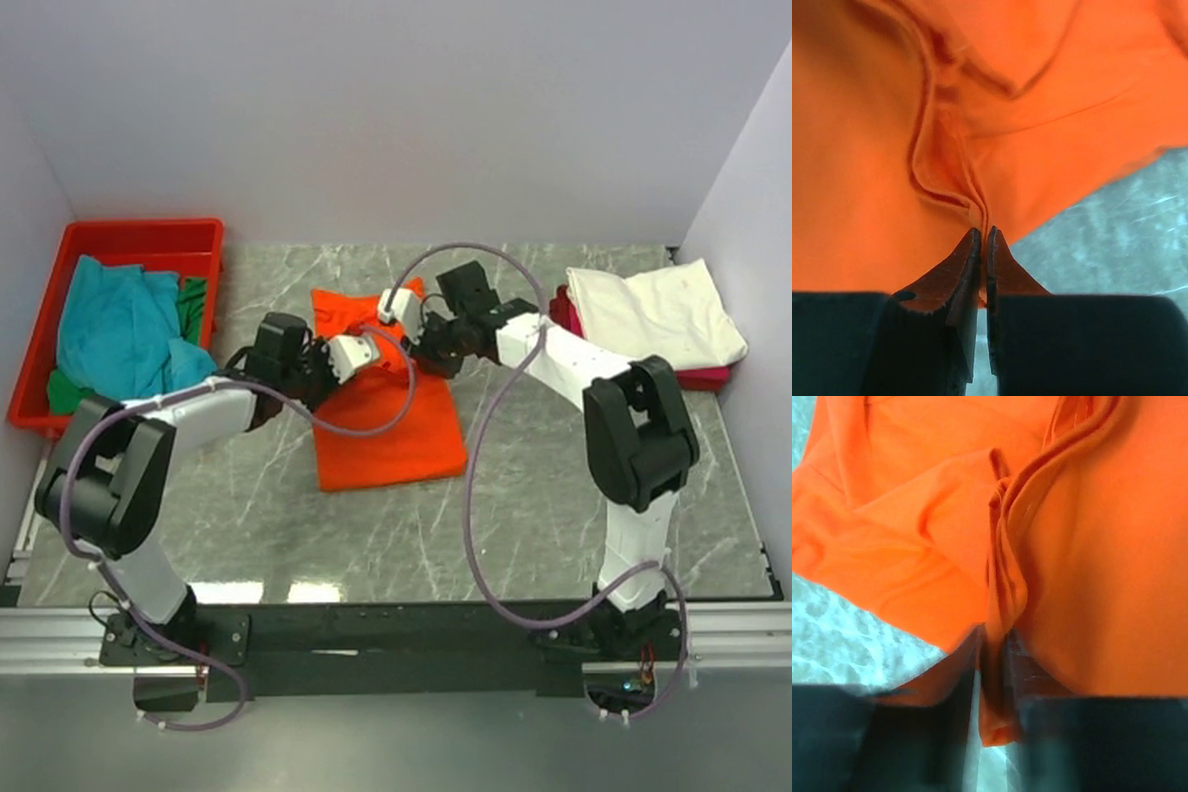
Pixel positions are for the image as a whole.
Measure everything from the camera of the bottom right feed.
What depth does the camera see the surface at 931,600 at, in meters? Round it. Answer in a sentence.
The camera sees the surface at 931,600 at a depth of 0.21 m.
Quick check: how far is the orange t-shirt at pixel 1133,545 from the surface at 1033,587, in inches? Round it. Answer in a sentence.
The real-world distance between the orange t-shirt at pixel 1133,545 and the surface at 1033,587 is approximately 2 in.
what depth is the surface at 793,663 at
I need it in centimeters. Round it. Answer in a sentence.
From where the picture was taken, the surface at 793,663 is about 27 cm away.
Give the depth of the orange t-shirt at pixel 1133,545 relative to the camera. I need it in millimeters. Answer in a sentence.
The orange t-shirt at pixel 1133,545 sits 158 mm from the camera.
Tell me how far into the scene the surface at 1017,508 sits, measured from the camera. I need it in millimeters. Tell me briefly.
The surface at 1017,508 is at a depth of 153 mm.
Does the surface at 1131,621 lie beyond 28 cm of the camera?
No.
